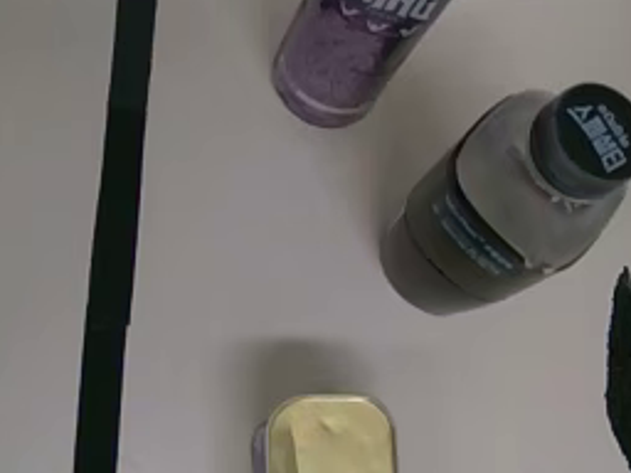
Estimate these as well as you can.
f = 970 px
Question: From the bottle near 521,200, how far is the black cap near 585,139?
Answer: It's about 3.7 cm.

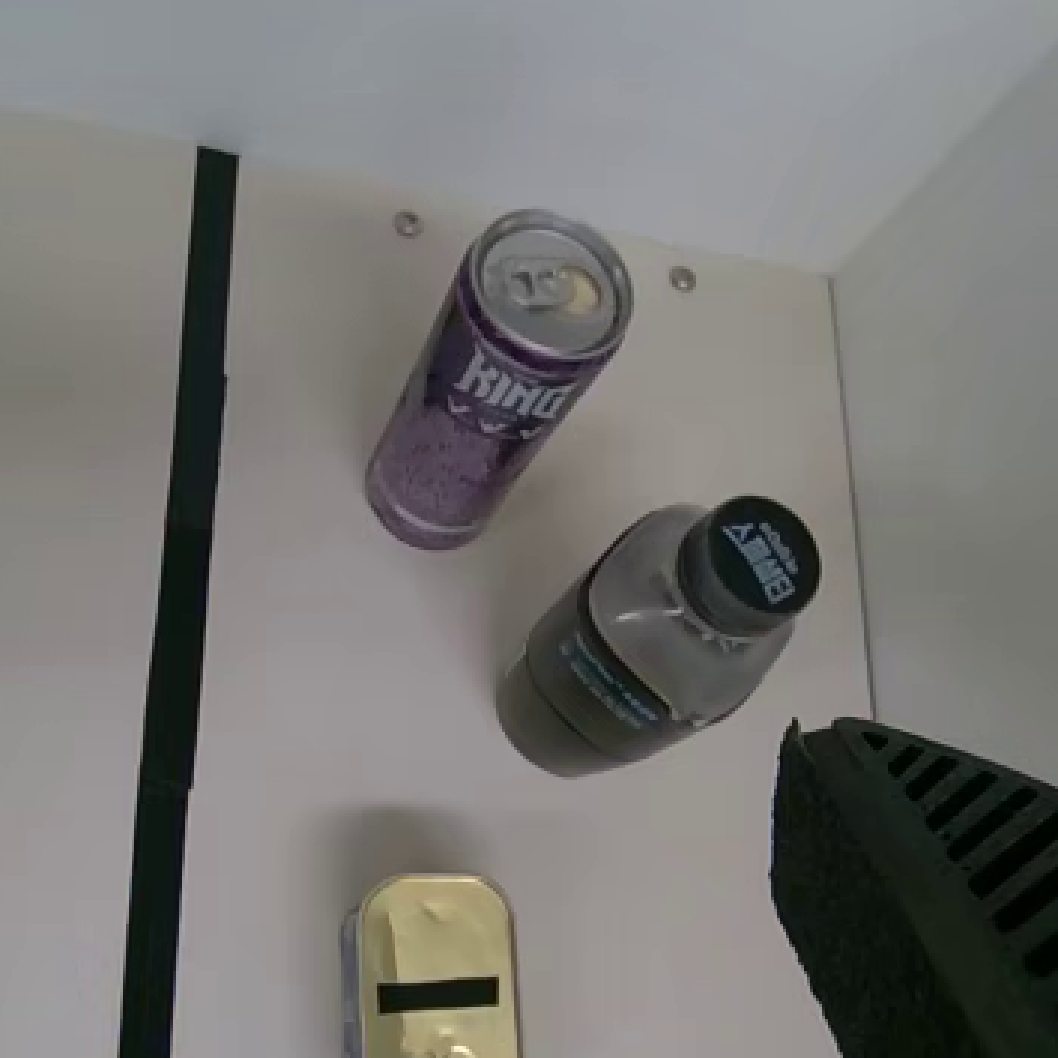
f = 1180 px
Question: From the black cap near 745,563, how far is the tin near 428,951?
Answer: It's about 16.9 cm.

